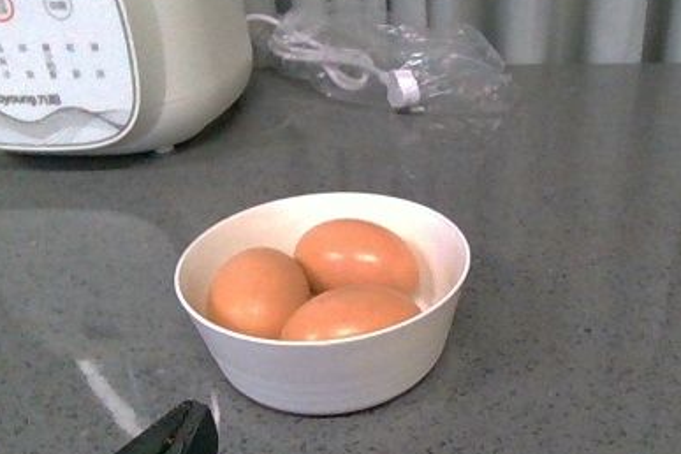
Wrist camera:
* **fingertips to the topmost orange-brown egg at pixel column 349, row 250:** 20.8 centimeters
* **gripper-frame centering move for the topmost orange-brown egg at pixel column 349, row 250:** left by 4.4 centimeters, down by 7.7 centimeters
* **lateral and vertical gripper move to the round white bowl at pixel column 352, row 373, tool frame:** left by 3.6 centimeters, down by 8.8 centimeters
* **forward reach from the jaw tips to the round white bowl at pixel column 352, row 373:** 11.9 centimeters
